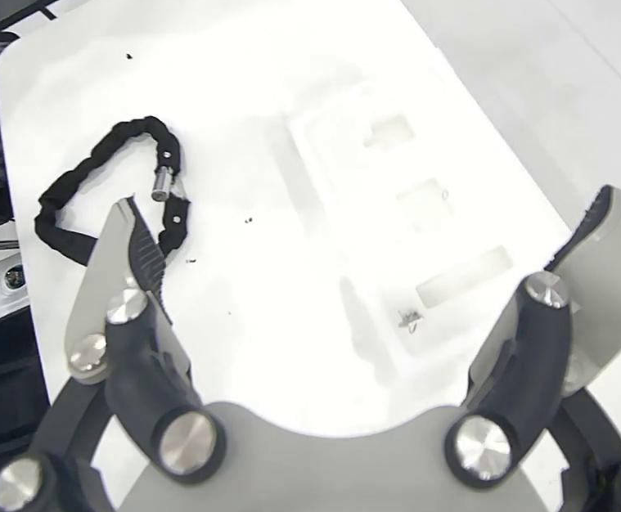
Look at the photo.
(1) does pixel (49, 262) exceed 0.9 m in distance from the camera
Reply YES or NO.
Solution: NO
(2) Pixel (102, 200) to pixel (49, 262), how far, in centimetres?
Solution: 9.7 cm
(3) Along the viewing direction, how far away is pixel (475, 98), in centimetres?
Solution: 102.7 cm
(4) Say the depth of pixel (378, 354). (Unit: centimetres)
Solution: 42.2 cm
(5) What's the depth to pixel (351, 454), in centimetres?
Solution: 6.5 cm
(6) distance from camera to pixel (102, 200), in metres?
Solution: 0.513 m
